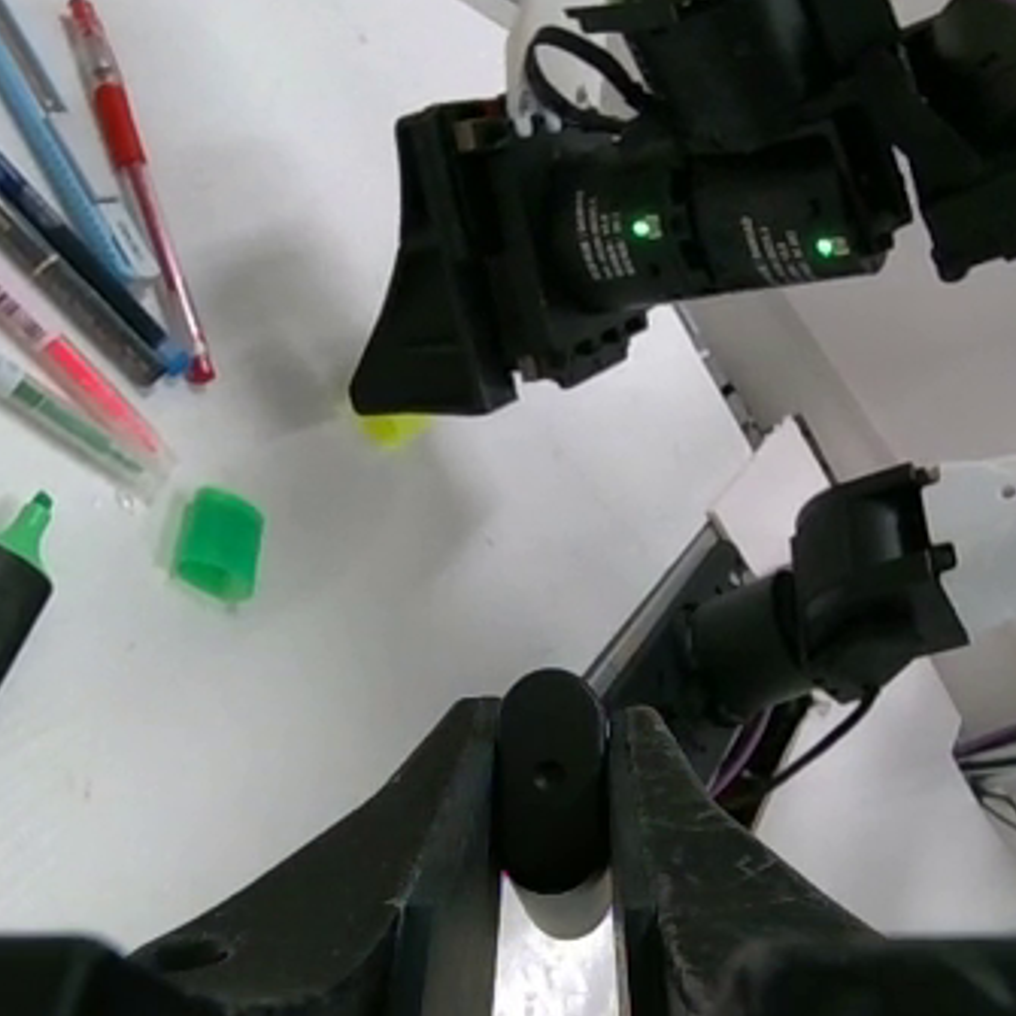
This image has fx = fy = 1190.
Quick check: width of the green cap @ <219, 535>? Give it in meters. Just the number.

0.027

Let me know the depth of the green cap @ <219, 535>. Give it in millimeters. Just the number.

384

